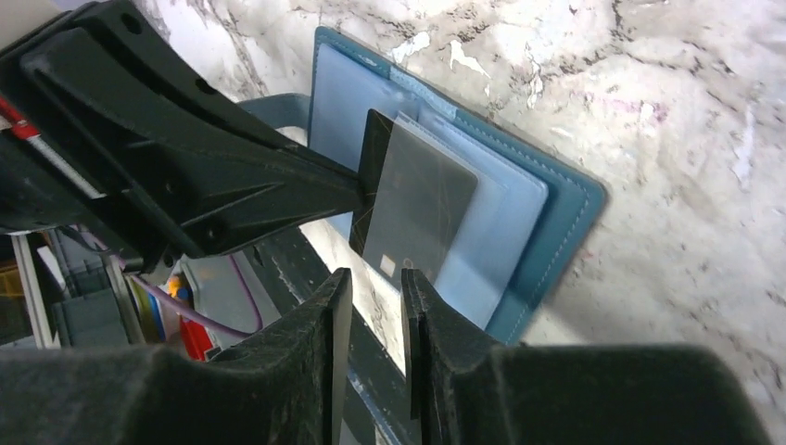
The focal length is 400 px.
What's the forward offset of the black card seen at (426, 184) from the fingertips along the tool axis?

3.3 centimetres

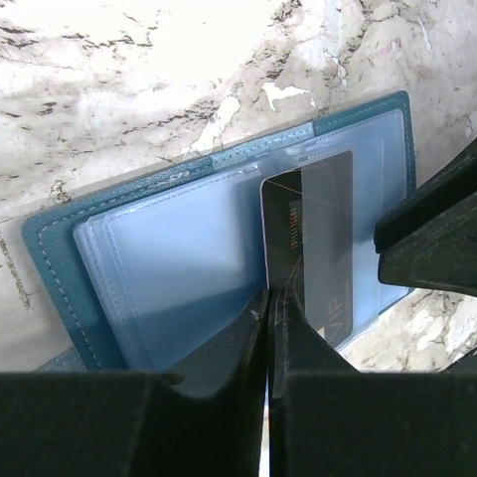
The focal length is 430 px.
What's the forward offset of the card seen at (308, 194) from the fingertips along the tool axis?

3.5 centimetres

